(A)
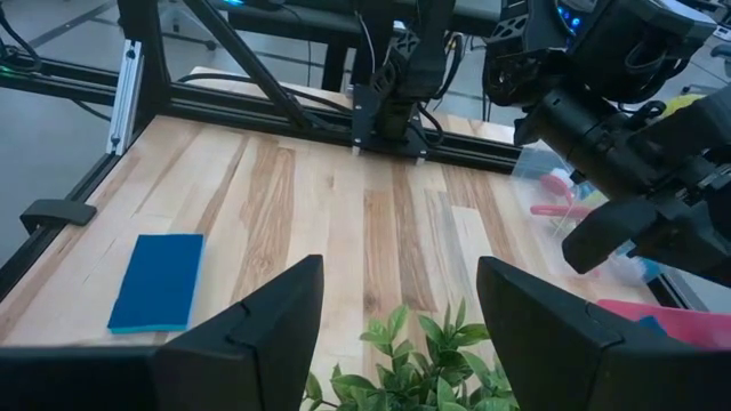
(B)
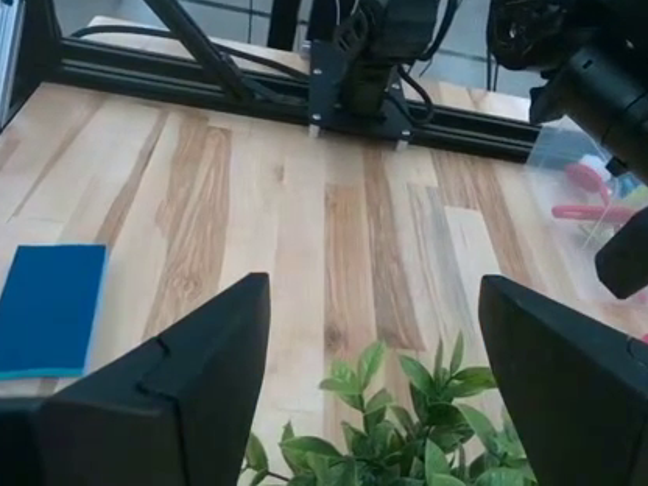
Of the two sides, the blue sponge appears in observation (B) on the left.
